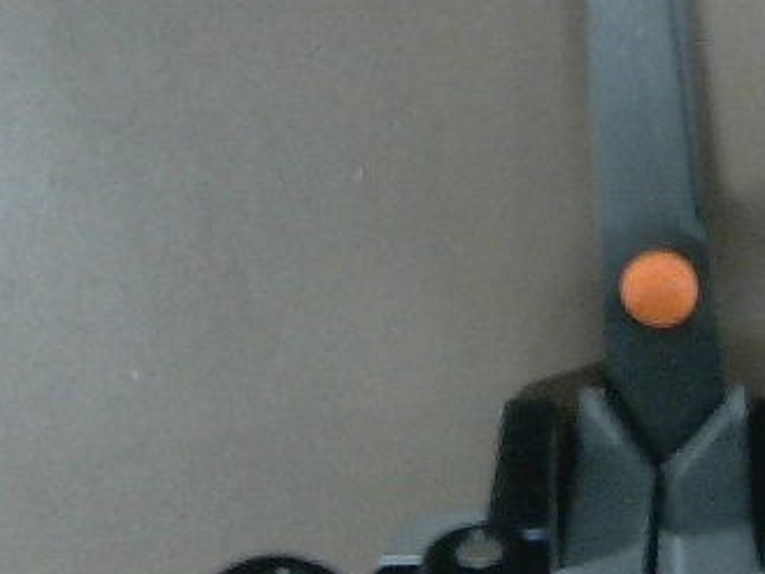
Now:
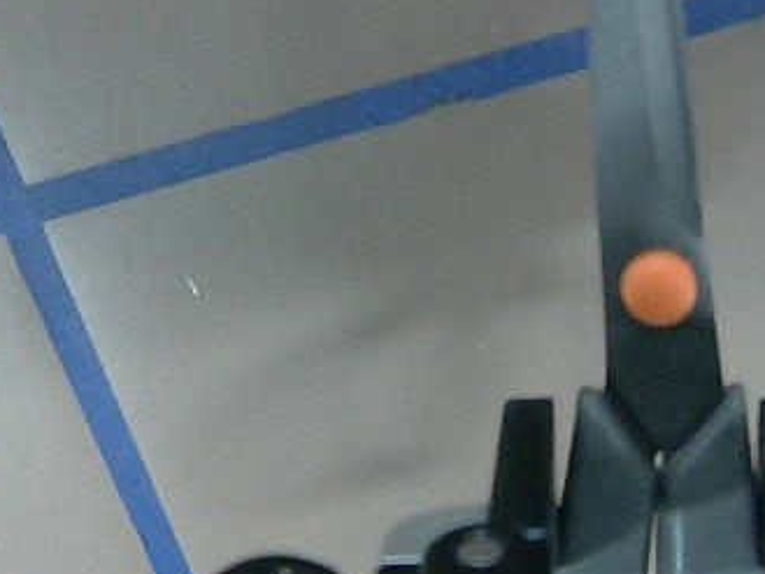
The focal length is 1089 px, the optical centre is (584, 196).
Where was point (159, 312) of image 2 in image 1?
out of view
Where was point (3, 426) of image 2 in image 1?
out of view
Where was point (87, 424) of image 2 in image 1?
out of view
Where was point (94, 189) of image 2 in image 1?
out of view
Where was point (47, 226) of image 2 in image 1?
out of view
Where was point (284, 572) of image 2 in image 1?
on the gripper
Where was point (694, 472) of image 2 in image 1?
moved
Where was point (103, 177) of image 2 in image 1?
out of view
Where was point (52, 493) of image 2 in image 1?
out of view
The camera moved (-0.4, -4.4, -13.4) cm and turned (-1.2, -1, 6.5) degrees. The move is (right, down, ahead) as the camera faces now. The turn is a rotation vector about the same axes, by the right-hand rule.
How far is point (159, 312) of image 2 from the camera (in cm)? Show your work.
Match in image 1: out of view, so can't triangulate
Depth by eye ≈ 27.8 cm
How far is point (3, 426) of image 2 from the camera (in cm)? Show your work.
Match in image 1: out of view, so can't triangulate
Depth by eye ≈ 28.4 cm
